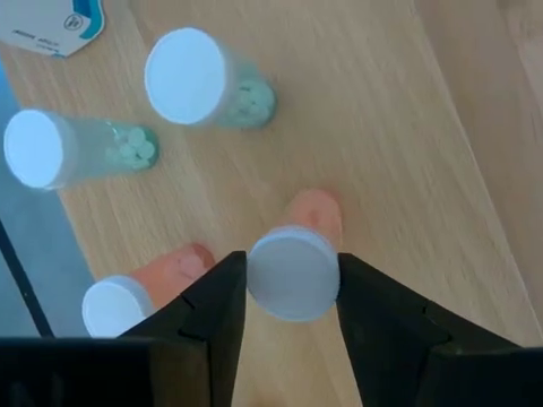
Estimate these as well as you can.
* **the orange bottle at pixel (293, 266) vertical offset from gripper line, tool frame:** 0.5 cm up
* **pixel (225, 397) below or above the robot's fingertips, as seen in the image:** below
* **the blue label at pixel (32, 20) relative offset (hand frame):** 10.3 cm left, 7.6 cm up, 6.7 cm forward
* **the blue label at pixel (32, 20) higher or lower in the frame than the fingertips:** higher
